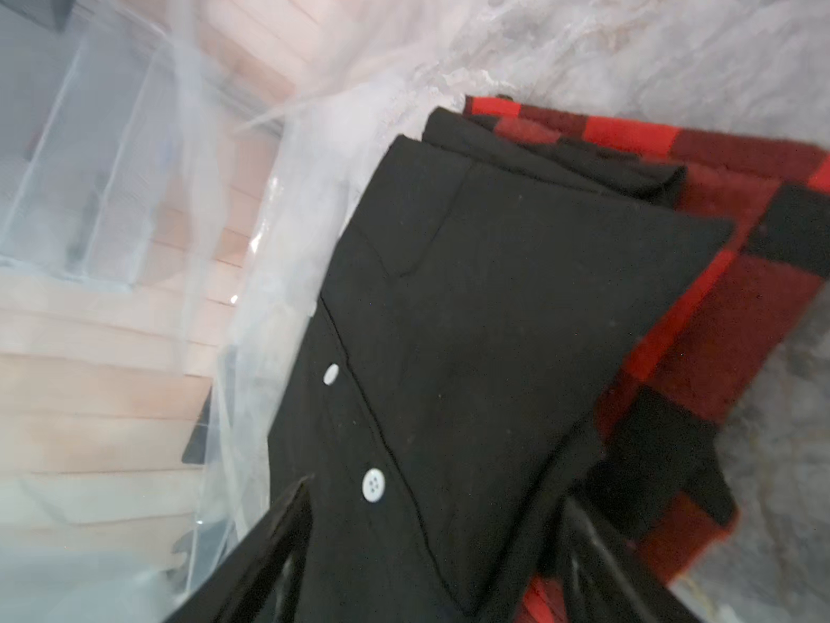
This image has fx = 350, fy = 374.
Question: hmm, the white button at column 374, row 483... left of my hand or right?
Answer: left

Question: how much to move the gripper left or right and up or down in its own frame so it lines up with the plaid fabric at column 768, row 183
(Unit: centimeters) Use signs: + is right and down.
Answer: (+8.8, -7.2)

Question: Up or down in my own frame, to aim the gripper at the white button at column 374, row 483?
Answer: down

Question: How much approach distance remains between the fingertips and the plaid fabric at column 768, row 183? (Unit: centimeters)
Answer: 3.5

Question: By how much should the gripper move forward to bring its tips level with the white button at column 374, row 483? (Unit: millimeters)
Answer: 46

